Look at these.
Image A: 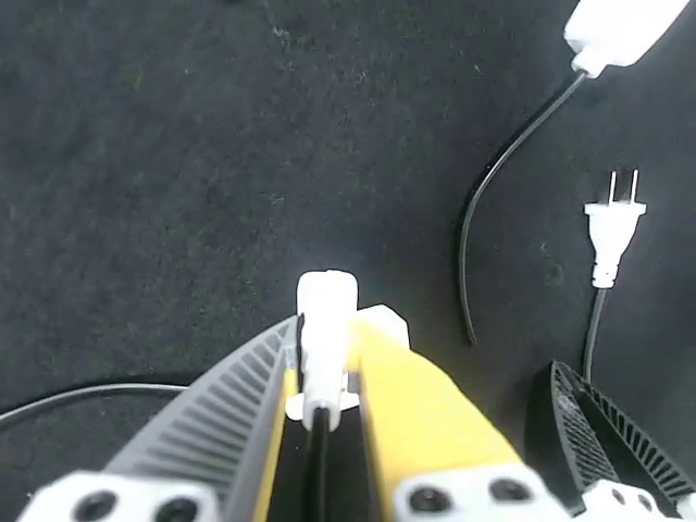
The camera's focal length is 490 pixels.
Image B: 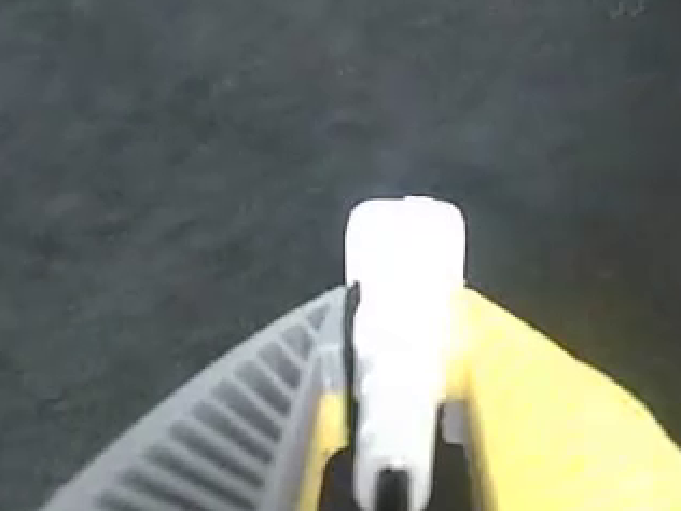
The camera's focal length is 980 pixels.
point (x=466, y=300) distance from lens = 132 millimeters.
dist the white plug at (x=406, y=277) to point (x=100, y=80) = 47 millimeters.
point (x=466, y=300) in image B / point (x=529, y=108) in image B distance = 33 millimeters.
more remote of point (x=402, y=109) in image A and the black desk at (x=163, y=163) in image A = Point (x=402, y=109) in image A.
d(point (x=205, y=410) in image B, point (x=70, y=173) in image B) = 43 millimeters.
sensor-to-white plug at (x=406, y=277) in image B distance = 128 millimeters.
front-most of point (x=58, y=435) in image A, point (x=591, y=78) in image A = Point (x=58, y=435) in image A.
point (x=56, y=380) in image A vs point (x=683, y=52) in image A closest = Point (x=56, y=380) in image A.
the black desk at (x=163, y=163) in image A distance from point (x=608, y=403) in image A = 196 millimeters.
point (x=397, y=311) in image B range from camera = 124 millimeters.
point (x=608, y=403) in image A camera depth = 205 millimeters.
